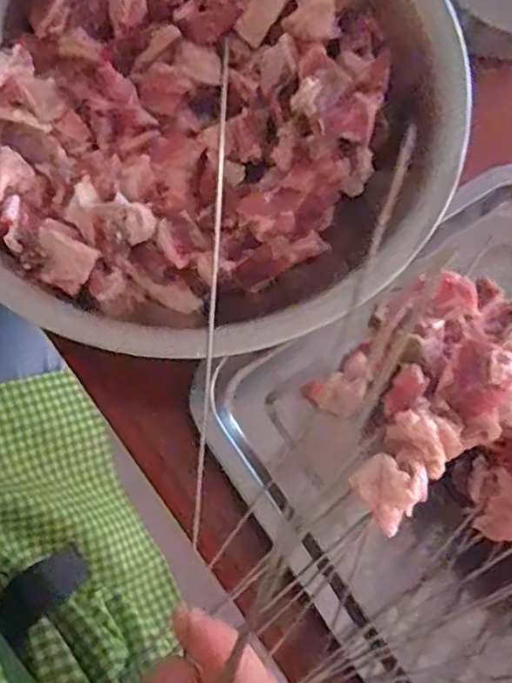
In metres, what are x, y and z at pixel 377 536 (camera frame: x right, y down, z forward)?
(0.070, 0.119, 0.406)

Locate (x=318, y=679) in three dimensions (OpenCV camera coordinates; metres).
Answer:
(0.030, 0.168, 0.324)

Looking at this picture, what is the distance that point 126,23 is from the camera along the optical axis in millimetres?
387

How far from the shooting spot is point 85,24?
0.38 m

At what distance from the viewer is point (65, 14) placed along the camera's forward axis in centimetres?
38.0

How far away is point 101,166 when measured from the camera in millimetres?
361

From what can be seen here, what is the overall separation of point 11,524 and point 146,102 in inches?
13.71

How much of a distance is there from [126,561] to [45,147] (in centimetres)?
39.2

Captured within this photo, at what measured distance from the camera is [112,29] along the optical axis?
384 millimetres

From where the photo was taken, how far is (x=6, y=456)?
21.66 inches

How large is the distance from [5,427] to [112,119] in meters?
0.30

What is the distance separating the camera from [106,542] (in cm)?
59.0

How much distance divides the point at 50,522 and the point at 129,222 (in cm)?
31.4

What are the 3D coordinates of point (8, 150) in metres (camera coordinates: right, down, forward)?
(-0.133, -0.101, 0.345)

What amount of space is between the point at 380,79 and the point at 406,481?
0.23 m

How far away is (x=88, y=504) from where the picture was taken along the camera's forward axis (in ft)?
1.98

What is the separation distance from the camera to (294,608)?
331mm

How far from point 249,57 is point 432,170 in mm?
133
